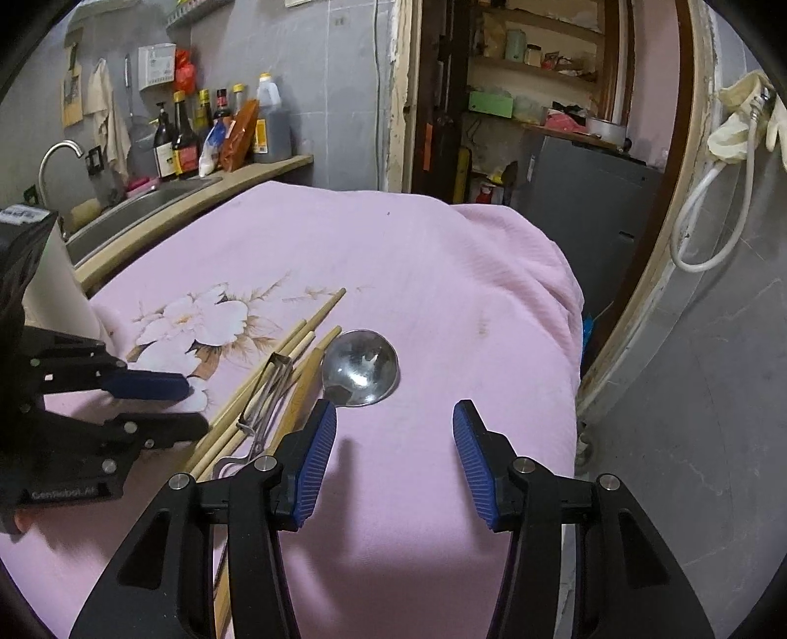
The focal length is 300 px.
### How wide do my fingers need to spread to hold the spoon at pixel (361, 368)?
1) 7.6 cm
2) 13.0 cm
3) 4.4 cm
3

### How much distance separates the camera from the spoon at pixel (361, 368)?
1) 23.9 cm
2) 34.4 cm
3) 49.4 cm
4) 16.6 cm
4

